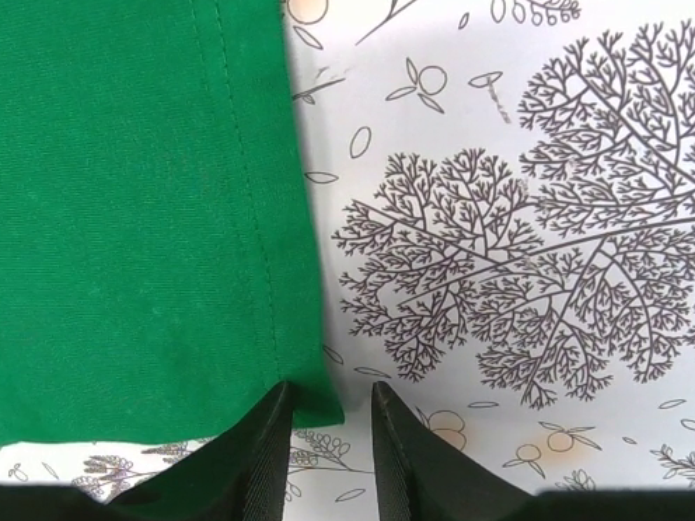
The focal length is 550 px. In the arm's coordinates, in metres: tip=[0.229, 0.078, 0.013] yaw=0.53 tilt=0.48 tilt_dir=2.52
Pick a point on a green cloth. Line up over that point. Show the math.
Green cloth: at (102, 262)
Spot straight below the gripper: (333, 388)
Error right in the image ≈ -0.064 m
Error up in the image ≈ 0.033 m
Image right, in the arm's axes = (cos(yaw), sin(yaw)) = (cos(0.53), sin(0.53)) = (0.863, 0.506)
Image up, in the arm's axes = (-sin(yaw), cos(yaw)) = (-0.506, 0.863)
Move = error right × image right + error up × image up = -0.064 × (0.863, 0.506) + 0.033 × (-0.506, 0.863) = (-0.072, -0.004) m
New position = tip + move = (0.229, 0.078) + (-0.072, -0.004) = (0.157, 0.074) m
Length of the move = √((-0.072)² + (-0.004)²) = 0.072 m
Already lined up (within 0.02 m)? 0.072 ≥ 0.02, so no
